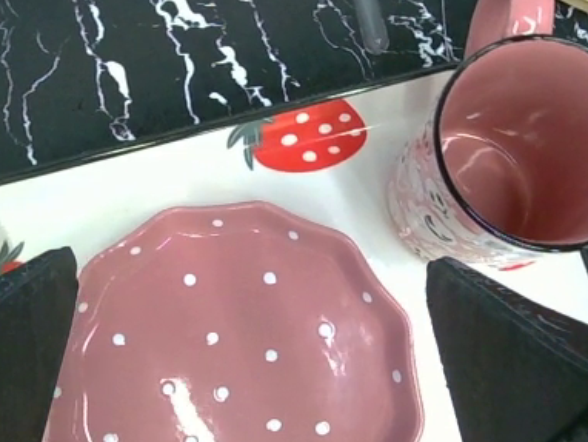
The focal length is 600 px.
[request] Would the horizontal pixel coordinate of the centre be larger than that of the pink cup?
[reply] No
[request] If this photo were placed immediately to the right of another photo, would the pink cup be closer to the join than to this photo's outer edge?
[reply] No
